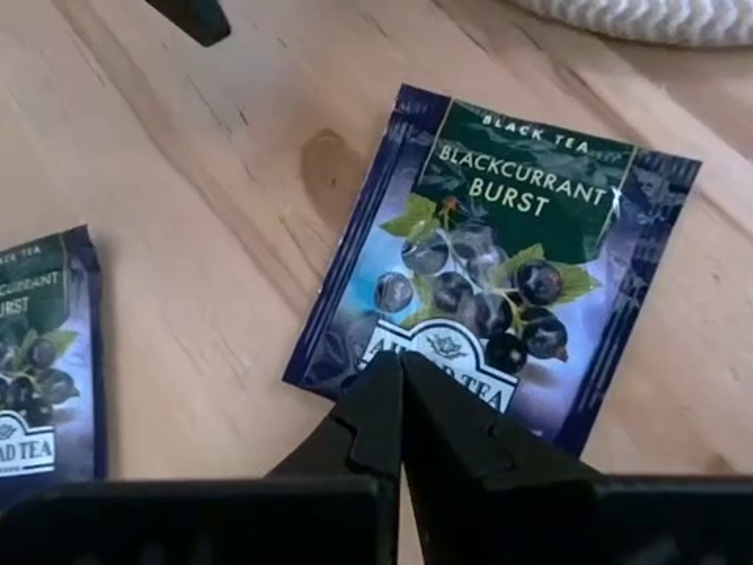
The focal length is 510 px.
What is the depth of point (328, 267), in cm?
12.1
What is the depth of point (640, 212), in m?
0.101
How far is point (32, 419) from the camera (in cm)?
13.4
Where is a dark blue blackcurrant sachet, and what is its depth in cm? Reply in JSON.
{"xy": [516, 212], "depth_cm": 10.8}
